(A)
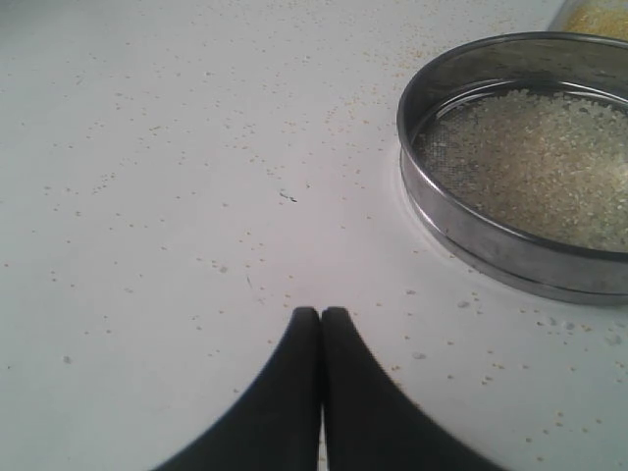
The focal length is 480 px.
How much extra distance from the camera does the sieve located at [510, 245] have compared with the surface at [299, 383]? About 0.154 meters
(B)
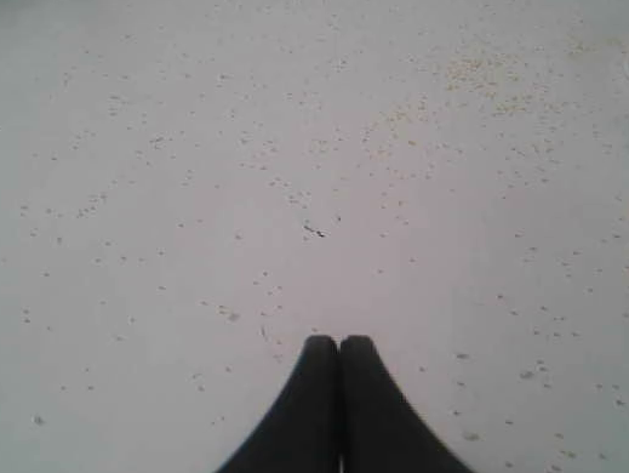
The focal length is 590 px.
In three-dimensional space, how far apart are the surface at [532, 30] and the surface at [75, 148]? About 0.355 meters
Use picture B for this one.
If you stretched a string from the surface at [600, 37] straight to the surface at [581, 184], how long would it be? About 0.180 meters
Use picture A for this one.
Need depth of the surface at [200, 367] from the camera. About 0.244 meters
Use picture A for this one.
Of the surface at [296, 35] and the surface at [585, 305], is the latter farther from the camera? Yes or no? No
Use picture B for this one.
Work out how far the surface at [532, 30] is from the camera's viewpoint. About 0.471 meters
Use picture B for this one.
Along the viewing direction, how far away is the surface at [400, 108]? About 0.409 meters
